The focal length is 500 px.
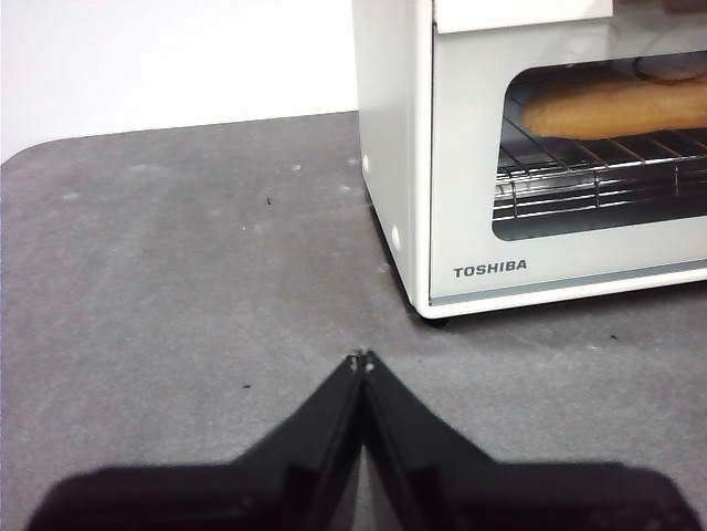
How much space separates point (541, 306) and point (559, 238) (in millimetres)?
72

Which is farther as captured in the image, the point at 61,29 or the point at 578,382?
the point at 61,29

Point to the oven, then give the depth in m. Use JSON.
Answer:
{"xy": [399, 133], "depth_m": 0.258}

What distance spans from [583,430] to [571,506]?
214 mm

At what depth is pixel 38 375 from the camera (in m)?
0.292

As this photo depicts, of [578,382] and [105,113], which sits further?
[105,113]

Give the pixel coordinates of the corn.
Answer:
(619, 105)

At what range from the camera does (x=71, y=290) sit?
363 mm

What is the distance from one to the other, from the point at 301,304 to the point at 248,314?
0.115 ft

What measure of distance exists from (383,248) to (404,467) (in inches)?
12.38

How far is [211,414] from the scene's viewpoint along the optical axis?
0.857 feet

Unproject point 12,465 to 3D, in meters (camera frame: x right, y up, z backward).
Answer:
(-0.169, -0.096, -0.242)

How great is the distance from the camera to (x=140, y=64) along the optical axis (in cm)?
64.1

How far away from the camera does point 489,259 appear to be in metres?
0.263

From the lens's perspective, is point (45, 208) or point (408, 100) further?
point (45, 208)

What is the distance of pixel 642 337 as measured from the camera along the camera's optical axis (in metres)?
0.290

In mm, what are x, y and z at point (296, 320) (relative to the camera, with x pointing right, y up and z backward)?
(-42, -35, -320)

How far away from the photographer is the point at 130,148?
0.622 meters

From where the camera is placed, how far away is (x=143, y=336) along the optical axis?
1.034ft
